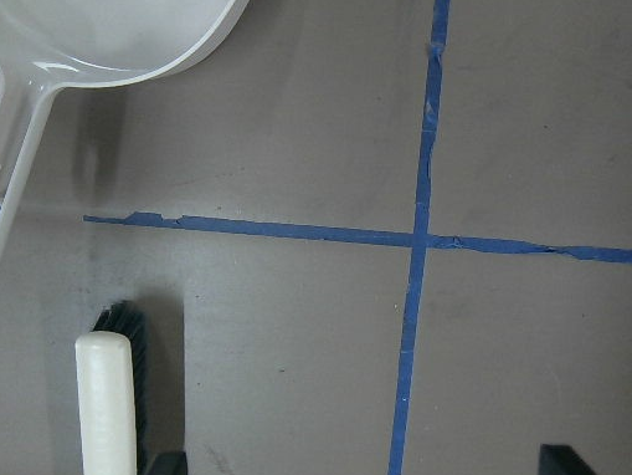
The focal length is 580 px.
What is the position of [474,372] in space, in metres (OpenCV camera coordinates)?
(0.118, 0.100, 0.426)

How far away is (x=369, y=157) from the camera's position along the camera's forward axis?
1.335 ft

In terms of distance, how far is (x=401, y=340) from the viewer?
1.401 ft

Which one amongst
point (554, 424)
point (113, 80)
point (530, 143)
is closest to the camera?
point (113, 80)

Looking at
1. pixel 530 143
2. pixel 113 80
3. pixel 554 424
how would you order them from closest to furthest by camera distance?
pixel 113 80 < pixel 530 143 < pixel 554 424

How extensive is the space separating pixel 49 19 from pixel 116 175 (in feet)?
0.39

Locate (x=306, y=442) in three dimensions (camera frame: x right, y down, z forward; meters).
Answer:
(-0.008, 0.160, 0.448)

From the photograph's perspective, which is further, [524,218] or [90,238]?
[90,238]

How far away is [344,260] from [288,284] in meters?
0.04

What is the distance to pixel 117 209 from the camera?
431 mm

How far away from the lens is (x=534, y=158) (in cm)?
39.7

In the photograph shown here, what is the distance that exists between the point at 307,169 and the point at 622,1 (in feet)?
0.76

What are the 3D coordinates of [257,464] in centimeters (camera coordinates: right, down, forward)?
(-4.6, 18.0, 45.5)

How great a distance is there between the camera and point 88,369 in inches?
15.50

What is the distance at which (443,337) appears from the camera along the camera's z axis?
16.68 inches

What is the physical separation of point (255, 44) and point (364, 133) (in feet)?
0.32

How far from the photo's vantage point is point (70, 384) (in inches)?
18.06

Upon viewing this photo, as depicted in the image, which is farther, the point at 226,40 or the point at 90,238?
the point at 90,238

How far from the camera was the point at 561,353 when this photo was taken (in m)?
0.42

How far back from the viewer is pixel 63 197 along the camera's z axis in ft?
1.42

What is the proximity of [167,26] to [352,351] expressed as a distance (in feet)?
0.88
